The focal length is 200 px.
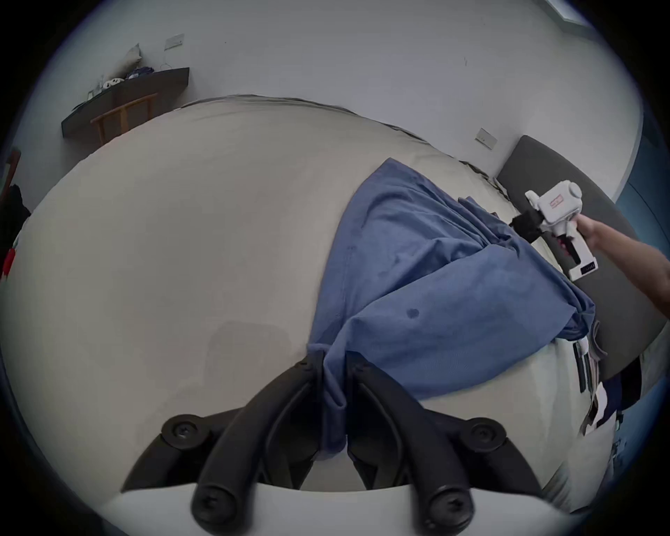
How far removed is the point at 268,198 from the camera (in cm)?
21.1

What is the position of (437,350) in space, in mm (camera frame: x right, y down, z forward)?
(84, 67, 140)

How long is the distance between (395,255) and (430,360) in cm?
10.6

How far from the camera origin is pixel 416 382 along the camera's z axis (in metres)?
0.126

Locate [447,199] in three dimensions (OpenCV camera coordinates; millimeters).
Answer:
(212, -132, 323)

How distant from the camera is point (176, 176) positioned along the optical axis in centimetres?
20.1

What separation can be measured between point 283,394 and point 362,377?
3.5 centimetres

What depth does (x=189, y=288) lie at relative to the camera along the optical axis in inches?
4.89

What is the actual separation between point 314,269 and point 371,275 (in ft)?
0.166

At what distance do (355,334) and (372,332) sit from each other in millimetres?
12

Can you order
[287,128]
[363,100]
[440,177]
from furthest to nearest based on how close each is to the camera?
[363,100] → [440,177] → [287,128]

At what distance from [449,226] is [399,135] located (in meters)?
0.819

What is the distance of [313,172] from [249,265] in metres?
0.191

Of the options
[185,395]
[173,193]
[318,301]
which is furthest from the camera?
[173,193]

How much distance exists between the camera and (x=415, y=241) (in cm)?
21.3

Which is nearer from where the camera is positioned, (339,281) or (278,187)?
(339,281)

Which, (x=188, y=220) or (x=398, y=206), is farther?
(x=398, y=206)

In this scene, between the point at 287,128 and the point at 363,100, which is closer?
the point at 287,128

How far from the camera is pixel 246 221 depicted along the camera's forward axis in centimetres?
18.1

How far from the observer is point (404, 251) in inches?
7.86

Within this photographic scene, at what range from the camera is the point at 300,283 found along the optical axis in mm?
155

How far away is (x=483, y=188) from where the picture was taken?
2.300ft

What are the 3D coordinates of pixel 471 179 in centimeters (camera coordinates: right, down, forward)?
(63.1, -41.3, 71.8)
